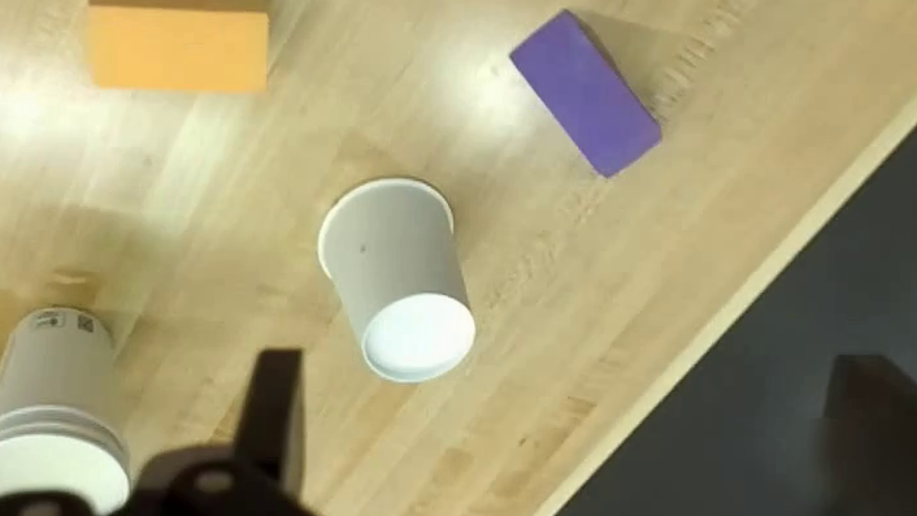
Question: Is a finger opening of 2 centimeters wide enough for the purple block located at 561,63? Reply YES or NO.
Answer: NO

Question: Is the white cup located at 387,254 under 9 centimeters across? Reply YES or NO.
Answer: YES

Question: which direction does the white cup need to be dragged to reach the orange block located at 174,33, right or left?
Answer: left

Question: In the frame, which way do you look from the white cup to find the orange block located at 174,33: down or up?
Answer: up

